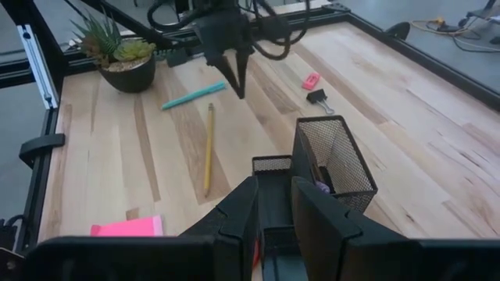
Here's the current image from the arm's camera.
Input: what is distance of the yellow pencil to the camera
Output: 18.1 inches
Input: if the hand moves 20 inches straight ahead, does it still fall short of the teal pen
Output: No
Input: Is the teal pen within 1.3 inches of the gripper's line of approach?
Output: No
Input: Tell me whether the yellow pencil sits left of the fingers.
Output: Yes
